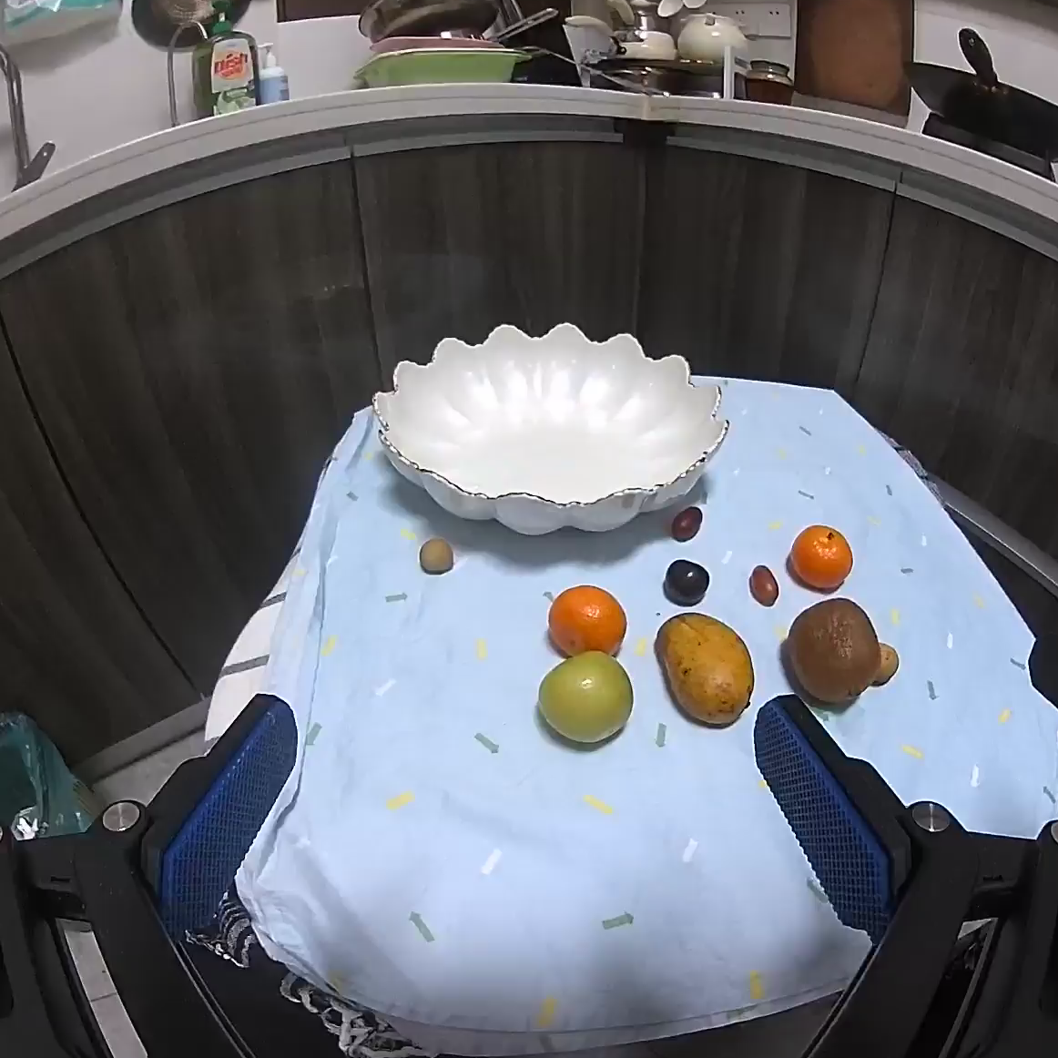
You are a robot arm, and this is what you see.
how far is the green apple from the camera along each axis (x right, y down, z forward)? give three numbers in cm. 3.0, 7.7, 26.2
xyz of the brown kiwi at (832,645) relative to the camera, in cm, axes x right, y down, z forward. 17.2, 5.9, 27.4
